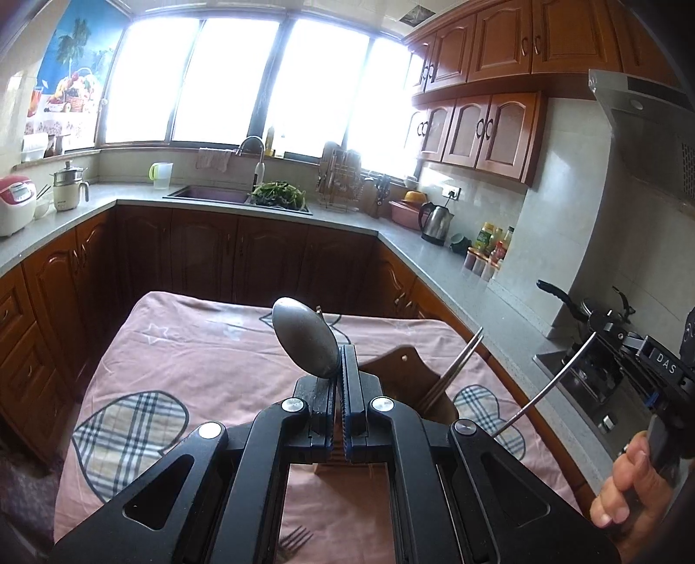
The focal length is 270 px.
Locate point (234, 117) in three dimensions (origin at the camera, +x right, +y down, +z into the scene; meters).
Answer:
(-0.715, -1.200, 1.559)

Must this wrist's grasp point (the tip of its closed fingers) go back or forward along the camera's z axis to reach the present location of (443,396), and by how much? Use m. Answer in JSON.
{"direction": "forward", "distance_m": 0.160}

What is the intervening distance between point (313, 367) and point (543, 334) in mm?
951

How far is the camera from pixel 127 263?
45.14 inches

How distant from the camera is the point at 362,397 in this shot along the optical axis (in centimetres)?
8.1

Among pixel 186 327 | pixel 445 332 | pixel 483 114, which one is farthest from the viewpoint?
pixel 483 114

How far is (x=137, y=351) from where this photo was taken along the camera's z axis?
0.366 meters

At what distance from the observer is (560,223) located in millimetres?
659

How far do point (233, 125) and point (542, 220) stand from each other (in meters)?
1.931

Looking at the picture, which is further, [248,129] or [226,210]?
[248,129]

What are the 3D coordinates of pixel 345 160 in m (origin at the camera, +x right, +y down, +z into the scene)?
(0.069, -0.772, 1.539)

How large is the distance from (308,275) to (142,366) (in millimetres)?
1113

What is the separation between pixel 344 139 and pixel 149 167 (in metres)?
1.434

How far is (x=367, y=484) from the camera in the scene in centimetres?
28.1

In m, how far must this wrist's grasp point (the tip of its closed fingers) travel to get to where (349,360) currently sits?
0.026

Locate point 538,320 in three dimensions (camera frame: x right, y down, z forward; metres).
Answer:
(0.710, 0.124, 0.728)

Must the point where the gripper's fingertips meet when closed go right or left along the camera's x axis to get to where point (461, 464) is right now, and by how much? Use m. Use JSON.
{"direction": "right", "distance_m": 0.031}

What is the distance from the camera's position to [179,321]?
18.58 inches

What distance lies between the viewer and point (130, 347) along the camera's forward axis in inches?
14.39

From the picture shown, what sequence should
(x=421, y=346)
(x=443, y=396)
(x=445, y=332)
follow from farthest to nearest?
(x=445, y=332) → (x=421, y=346) → (x=443, y=396)

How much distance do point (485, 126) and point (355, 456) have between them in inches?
53.41

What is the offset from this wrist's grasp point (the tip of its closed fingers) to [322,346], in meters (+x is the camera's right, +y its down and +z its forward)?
(-0.004, -0.014, -0.042)

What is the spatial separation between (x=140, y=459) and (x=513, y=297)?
1.140 metres

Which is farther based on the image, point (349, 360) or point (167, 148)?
point (167, 148)

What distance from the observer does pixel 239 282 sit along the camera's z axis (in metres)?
1.368

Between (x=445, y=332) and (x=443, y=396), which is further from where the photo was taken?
(x=445, y=332)

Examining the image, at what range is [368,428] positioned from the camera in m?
0.070
